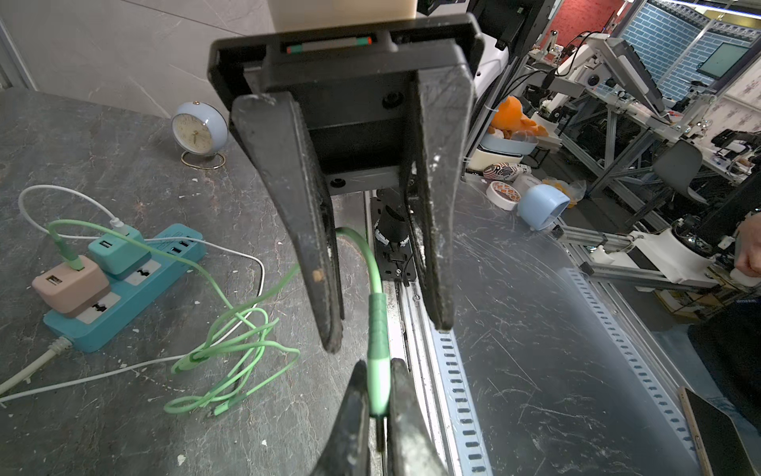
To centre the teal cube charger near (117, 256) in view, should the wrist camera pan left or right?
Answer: left
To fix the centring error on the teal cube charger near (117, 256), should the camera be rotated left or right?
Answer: left
